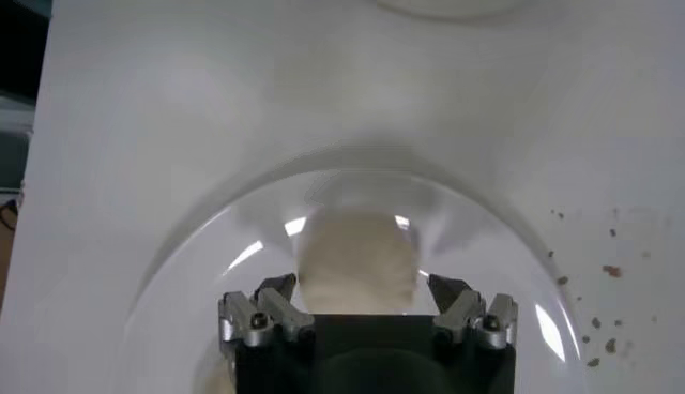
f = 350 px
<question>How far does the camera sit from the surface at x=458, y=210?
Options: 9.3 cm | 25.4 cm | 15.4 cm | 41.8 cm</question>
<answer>25.4 cm</answer>
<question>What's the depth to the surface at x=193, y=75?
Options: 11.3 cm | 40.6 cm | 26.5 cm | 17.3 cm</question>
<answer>26.5 cm</answer>
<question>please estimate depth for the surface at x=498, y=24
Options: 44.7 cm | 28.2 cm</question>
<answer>28.2 cm</answer>
